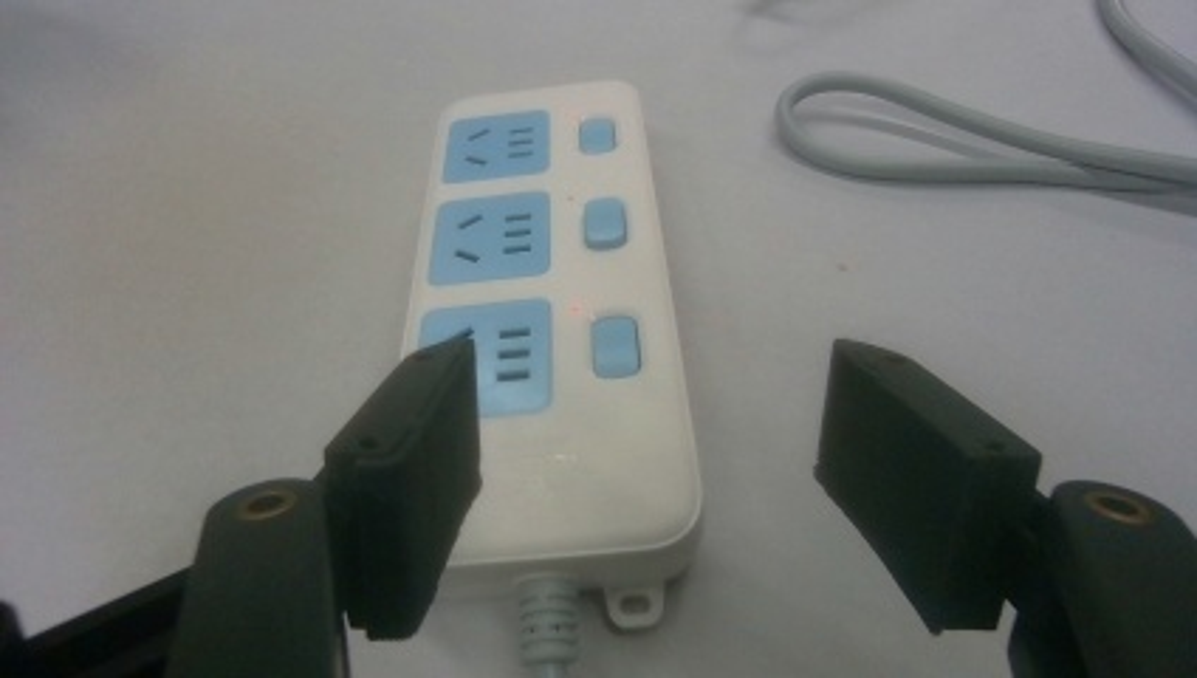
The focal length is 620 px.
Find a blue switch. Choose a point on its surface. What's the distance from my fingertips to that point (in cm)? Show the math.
Where the fingertips would meet: pixel (646, 374), depth ≈ 11.2 cm
Blue switch: pixel (614, 331), depth ≈ 15.4 cm
Ahead = object depth - fingertip depth = 15.4 - 11.2 = 4.2 cm
Right of the fingertips ≈ -0.5 cm
Down from the fingertips ≈ -0.8 cm
Straight-line distance = sqrt(ahead^2 + right^2 + down^2) = sqrt(4.2^2 + (-0.5)^2 + (-0.8)^2) = 4.3 cm
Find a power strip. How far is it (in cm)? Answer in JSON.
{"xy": [543, 275], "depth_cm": 16.7}
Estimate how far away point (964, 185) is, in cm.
21.3
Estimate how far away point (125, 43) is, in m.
0.325
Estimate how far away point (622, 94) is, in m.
0.213
